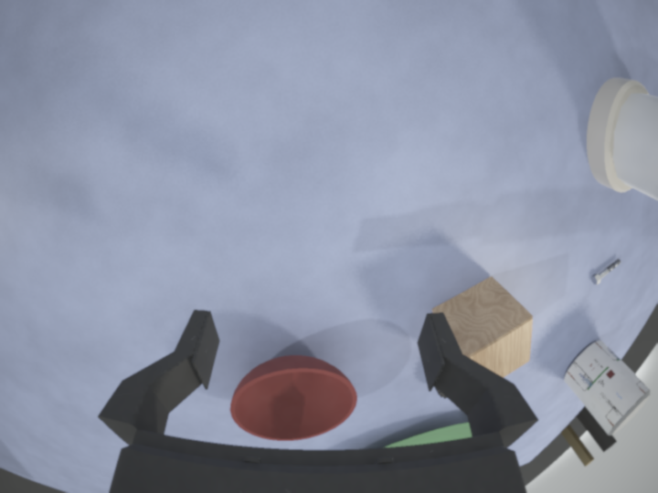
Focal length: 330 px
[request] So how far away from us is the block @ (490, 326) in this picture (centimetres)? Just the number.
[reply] 17.7
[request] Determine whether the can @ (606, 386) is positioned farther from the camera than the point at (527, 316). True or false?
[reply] true
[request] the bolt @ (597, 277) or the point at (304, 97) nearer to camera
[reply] point at (304, 97)
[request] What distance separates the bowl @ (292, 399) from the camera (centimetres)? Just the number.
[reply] 22.0
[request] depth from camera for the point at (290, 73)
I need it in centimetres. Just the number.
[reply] 13.1
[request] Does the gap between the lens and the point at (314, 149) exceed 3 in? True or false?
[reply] true
